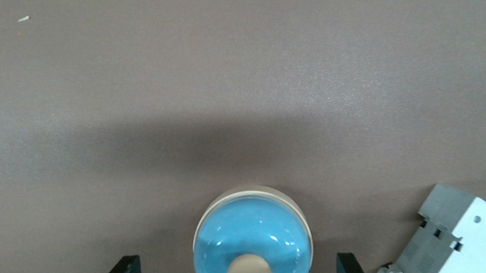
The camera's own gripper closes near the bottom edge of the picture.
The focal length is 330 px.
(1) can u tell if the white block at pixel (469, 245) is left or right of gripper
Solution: I'd say right.
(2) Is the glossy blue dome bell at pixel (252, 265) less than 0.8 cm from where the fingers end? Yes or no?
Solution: No
